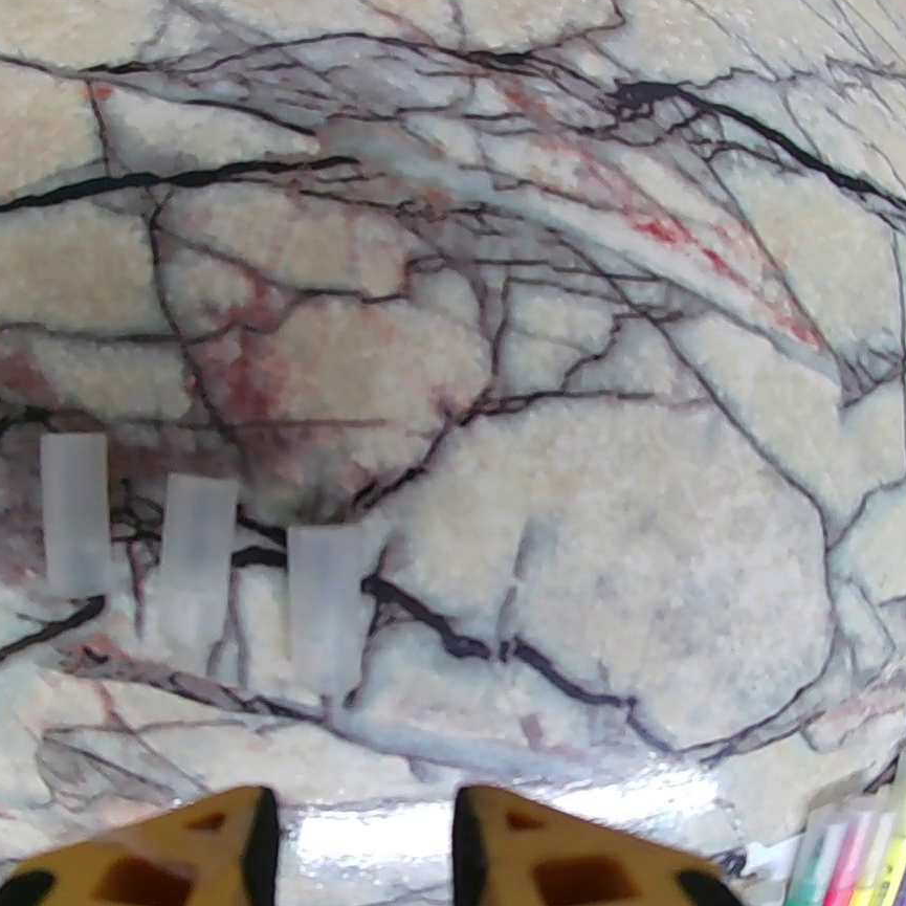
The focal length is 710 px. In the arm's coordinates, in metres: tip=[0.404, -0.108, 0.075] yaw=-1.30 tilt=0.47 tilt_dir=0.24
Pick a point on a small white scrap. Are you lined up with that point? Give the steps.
Small white scrap: pixel (73, 460)
Where the gripper would land: (325, 663)
Offset right in the image ≈ -0.055 m
Offset up in the image ≈ 0.046 m
Image right, in the arm's axes = (cos(yaw), sin(yaw)) = (cos(-1.30), sin(-1.30)) = (0.267, -0.964)
Image up, in the arm's axes = (-sin(yaw), cos(yaw)) = (0.964, 0.267)
Move = offset right × image right + offset up × image up = -0.055 × (0.267, -0.964) + 0.046 × (0.964, 0.267) = (0.030, 0.065) m
Goal = tip + move = (0.404, -0.108) + (0.030, 0.065) = (0.434, -0.043) m
Distance to move = √(0.030² + 0.065²) = 0.072 m
Lined up (within 0.02 m)? 0.072 ≥ 0.02, so no
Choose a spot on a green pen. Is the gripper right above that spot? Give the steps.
Green pen: pixel (822, 840)
Where the gripper would land: (325, 663)
Offset right in the image ≈ 0.158 m
Offset up in the image ≈ -0.076 m
Image right, in the arm's axes = (cos(yaw), sin(yaw)) = (cos(-1.30), sin(-1.30)) = (0.267, -0.964)
Image up, in the arm's axes = (-sin(yaw), cos(yaw)) = (0.964, 0.267)
Move = offset right × image right + offset up × image up = 0.158 × (0.267, -0.964) + (-0.076) × (0.964, 0.267) = (-0.031, -0.173) m
Goal = tip + move = (0.404, -0.108) + (-0.031, -0.173) = (0.373, -0.281) m
Distance to move = √((-0.031)² + (-0.173)²) = 0.176 m
Lined up (within 0.02 m)? 0.176 ≥ 0.02, so no
